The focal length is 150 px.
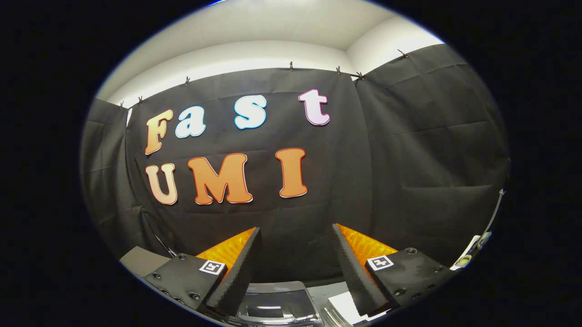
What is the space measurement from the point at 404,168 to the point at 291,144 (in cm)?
76.1

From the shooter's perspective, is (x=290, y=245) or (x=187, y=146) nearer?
(x=187, y=146)

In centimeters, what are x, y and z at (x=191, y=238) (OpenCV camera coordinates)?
(-75.4, 57.6, 78.0)

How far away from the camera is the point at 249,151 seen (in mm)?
832

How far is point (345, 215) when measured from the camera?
36.42 inches

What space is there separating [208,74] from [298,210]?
4.441 ft

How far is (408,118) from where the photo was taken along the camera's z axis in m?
0.72

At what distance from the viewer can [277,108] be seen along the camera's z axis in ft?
2.85

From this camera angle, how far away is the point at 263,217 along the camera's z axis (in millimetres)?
846

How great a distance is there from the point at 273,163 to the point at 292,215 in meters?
0.38

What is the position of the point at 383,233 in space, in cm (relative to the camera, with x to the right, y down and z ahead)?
(64.0, 52.7, 84.1)

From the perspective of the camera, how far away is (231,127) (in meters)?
0.82

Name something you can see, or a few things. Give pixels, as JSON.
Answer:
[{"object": "washing machine", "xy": [277, 306]}]

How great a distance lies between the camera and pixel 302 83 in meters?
0.91

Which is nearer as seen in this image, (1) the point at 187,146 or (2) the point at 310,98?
(1) the point at 187,146

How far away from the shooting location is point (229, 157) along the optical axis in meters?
0.81

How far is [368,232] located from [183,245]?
1.46m
